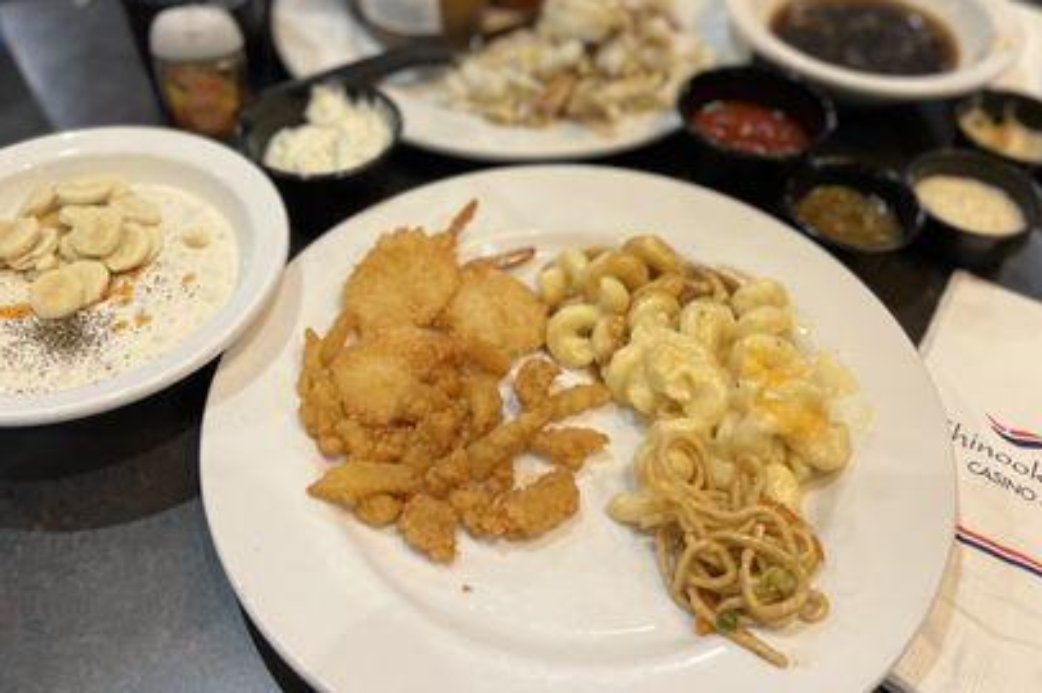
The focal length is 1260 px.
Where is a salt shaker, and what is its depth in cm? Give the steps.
Location: (201, 68)
Endpoints: (186, 6), (216, 137)
Size in the image = √((216 - 186)² + (137 - 6)²) = 134 px
True size ≈ 6.3 cm
Depth = focal length × true size / size in the image = 1260 × 6.3 / 134 = 59.2 cm
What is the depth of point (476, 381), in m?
0.506
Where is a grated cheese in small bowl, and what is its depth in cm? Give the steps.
Location: (332, 137)
Endpoints: (263, 160), (388, 116)
Size in the image = √((388 - 263)² + (160 - 116)²) = 133 px
True size ≈ 6.2 cm
Depth = focal length × true size / size in the image = 1260 × 6.2 / 133 = 58.7 cm
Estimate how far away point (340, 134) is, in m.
0.586
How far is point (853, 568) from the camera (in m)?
0.450
